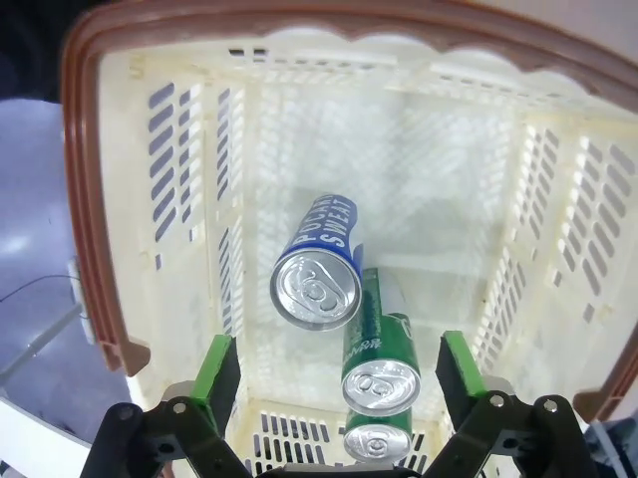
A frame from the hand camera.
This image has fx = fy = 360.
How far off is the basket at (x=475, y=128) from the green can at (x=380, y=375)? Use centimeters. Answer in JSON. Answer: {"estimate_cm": 20.6}
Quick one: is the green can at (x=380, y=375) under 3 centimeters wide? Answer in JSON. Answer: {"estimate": false}
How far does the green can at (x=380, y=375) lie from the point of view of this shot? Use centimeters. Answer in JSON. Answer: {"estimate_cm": 21.4}
